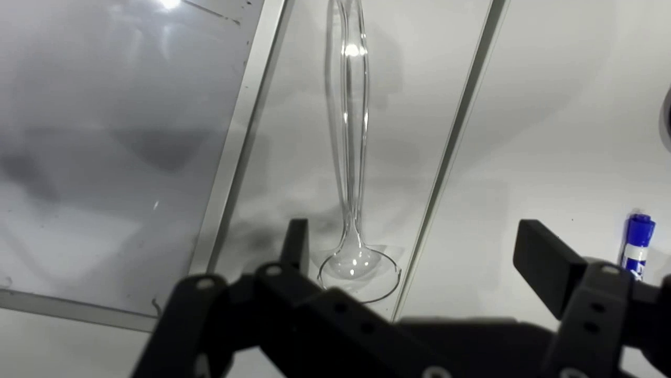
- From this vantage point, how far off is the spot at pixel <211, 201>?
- 10 inches
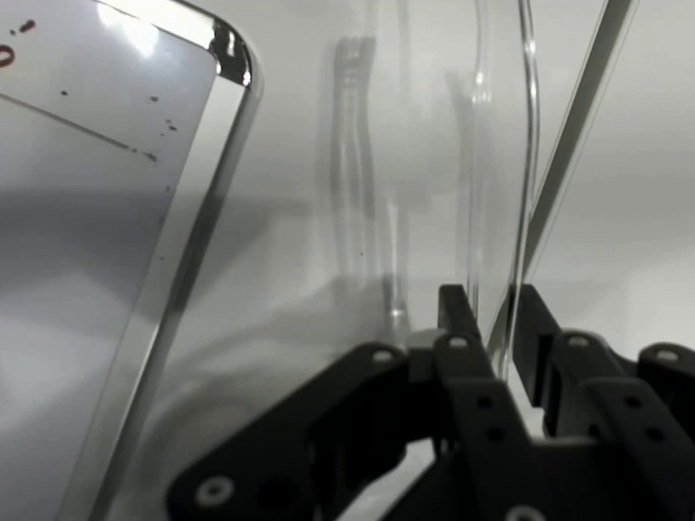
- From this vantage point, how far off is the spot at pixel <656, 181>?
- 10 inches
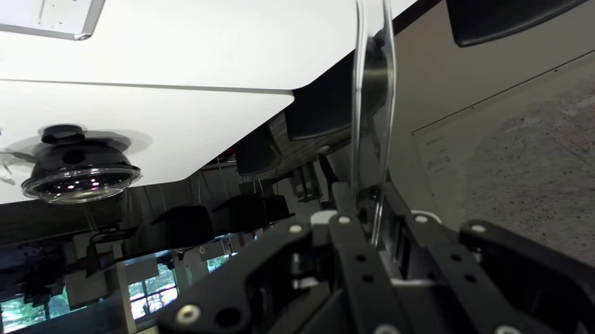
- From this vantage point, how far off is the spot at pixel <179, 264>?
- 190 inches
